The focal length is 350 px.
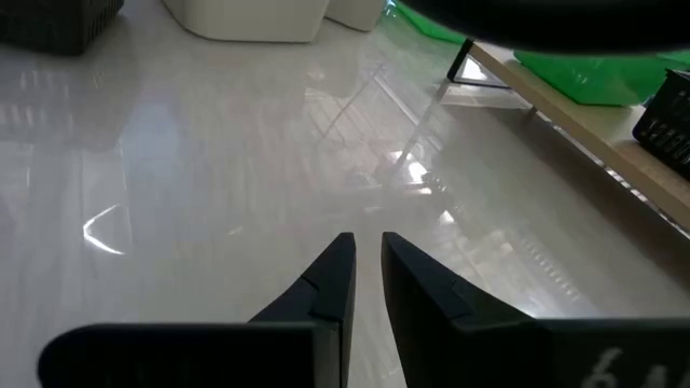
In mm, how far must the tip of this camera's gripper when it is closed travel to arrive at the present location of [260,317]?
54

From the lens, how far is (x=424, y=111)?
0.311m

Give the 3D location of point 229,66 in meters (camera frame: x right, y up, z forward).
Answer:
(-0.085, 0.094, 0.257)

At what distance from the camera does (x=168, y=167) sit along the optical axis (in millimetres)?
172

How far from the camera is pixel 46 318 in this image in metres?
0.112

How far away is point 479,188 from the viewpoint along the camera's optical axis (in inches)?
9.90

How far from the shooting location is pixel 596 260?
0.774 ft

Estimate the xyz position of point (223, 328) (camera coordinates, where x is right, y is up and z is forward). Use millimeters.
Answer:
(-13, -14, 36)

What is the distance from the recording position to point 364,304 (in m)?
0.155

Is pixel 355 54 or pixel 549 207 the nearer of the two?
pixel 549 207

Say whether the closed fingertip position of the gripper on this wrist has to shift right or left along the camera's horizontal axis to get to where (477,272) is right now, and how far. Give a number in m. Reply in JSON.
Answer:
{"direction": "right", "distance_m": 0.061}

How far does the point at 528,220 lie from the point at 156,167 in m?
0.231

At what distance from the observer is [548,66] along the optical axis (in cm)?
32.7

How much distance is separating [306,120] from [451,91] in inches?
7.66

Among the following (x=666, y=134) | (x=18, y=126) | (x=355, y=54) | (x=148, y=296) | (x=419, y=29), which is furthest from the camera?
(x=419, y=29)

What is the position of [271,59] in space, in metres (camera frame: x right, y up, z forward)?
(-0.060, 0.109, 0.285)

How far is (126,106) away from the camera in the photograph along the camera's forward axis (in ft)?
0.631

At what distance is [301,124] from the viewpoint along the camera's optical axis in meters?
0.235

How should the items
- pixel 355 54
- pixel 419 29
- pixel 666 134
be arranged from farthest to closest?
pixel 419 29 > pixel 355 54 > pixel 666 134

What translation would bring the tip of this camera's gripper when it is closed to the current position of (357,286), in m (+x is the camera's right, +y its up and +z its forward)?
(-0.005, -0.023, 0.051)

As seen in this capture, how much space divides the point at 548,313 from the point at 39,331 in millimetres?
220

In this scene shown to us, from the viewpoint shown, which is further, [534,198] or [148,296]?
[534,198]

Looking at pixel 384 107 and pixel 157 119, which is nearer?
pixel 157 119

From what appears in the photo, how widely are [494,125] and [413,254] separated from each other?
293 millimetres

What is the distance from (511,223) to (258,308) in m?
0.174

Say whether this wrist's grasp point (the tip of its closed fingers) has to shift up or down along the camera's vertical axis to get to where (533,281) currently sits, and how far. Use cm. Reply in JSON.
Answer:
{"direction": "down", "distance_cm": 3.1}
